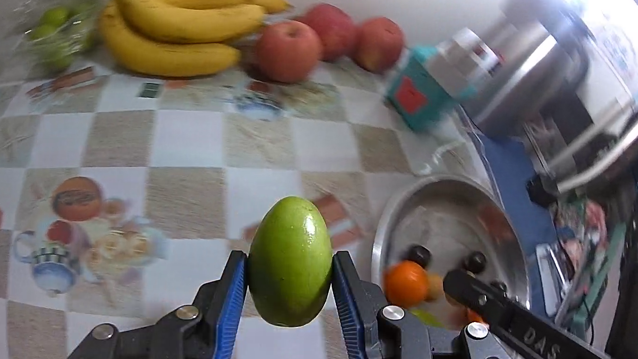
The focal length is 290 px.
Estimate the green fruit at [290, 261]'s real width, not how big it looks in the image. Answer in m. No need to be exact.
roughly 0.03 m
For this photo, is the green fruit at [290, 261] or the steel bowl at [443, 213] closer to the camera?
The green fruit sits closer.
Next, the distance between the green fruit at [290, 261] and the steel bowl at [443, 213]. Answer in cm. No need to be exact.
~25 cm
